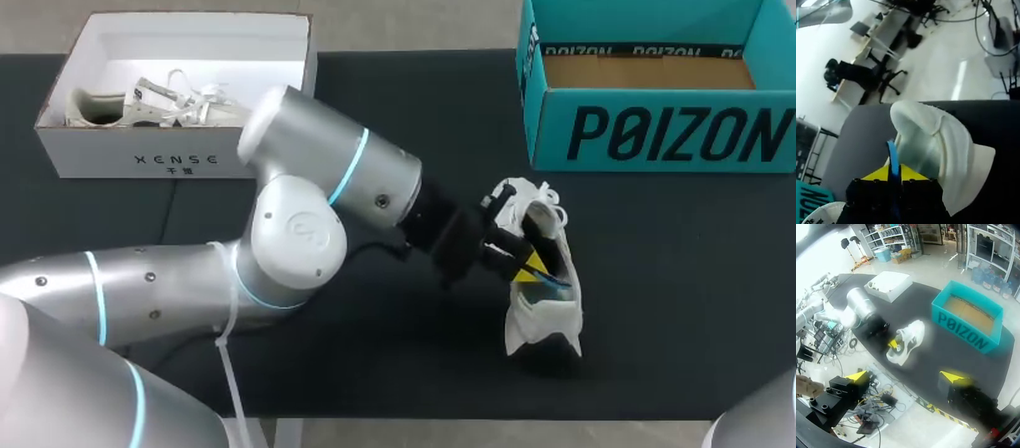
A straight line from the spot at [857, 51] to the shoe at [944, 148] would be 3.368 m long.
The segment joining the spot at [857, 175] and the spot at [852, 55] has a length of 3.104 m.
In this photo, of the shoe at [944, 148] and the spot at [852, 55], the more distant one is the spot at [852, 55].
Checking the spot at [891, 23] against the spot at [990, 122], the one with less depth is the spot at [990, 122].
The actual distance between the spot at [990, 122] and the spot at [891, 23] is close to 4.025 m.
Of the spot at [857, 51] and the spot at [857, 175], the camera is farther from the spot at [857, 51].
